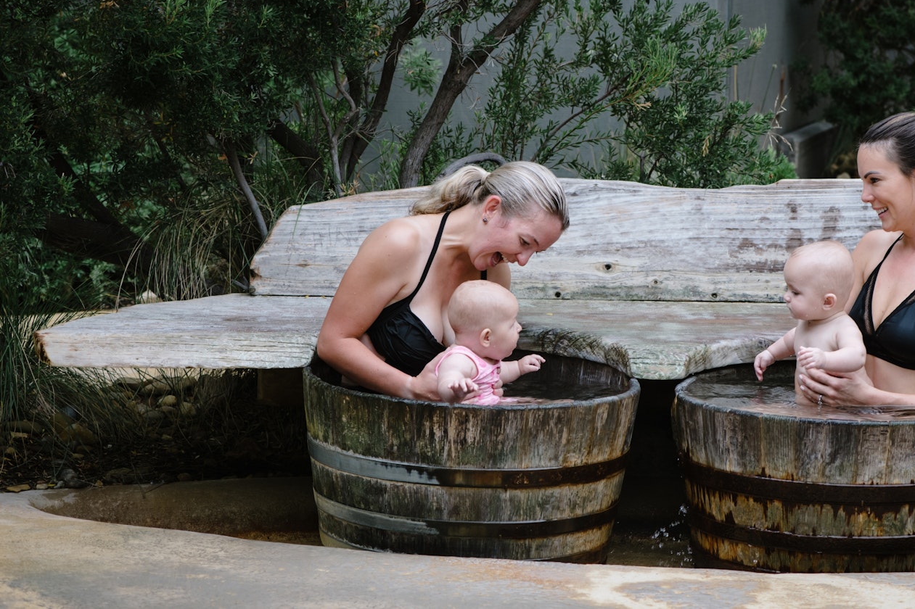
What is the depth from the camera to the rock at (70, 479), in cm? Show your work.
Edge pixels: (58, 484), (87, 484)
True size across the view ≈ 11.5 cm
Apparent size = 87 − 58 = 29 px
Focal length ≈ 1090 px
Depth = focal length × true size / apparent size = 1090 × 11.5 / 29 = 432.2 cm
